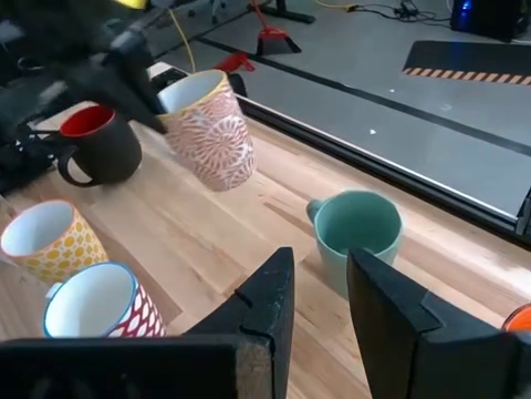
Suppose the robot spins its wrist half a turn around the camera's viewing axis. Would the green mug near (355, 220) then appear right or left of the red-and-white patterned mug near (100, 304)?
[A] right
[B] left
B
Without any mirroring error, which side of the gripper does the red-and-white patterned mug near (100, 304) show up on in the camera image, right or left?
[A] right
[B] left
B
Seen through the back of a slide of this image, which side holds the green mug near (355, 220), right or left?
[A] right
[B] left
B
